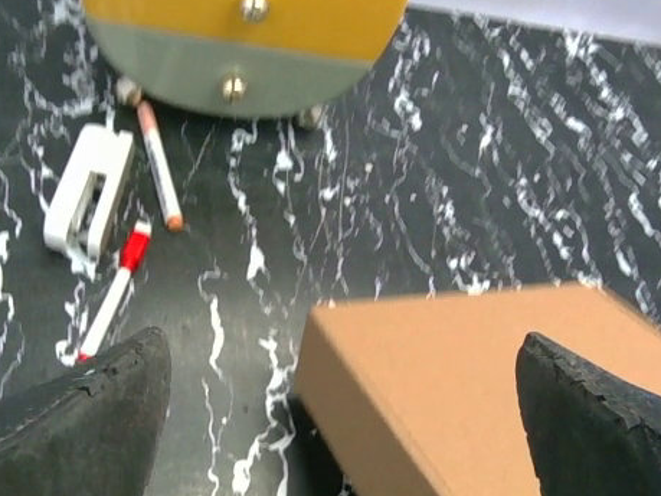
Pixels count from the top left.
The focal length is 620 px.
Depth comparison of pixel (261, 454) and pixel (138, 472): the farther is pixel (261, 454).
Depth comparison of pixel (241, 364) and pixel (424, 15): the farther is pixel (424, 15).
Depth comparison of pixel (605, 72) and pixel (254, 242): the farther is pixel (605, 72).
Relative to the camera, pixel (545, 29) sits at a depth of 806 millimetres.
